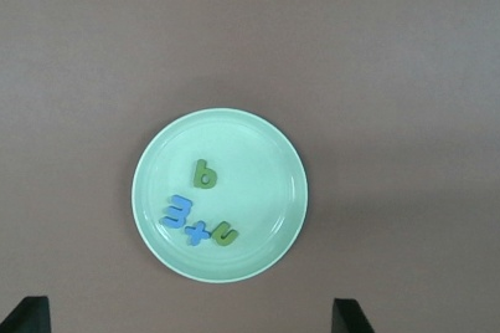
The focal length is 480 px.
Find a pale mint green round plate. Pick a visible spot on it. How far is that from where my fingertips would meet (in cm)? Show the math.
Where the fingertips would meet: pixel (190, 326), depth ≈ 16.4 cm
Pale mint green round plate: pixel (221, 185), depth ≈ 56.7 cm
Ahead = object depth − fingertip depth = 56.7 − 16.4 = 40.3 cm
Right of the fingertips ≈ 1.1 cm
Down from the fingertips ≈ -1.4 cm
Total distance = √(ahead² + right² + down²) = √(40.3² + 1.1² + (-1.4)²) = 40.3 cm
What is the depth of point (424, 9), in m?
0.575
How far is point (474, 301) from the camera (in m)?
0.603
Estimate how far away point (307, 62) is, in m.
0.569
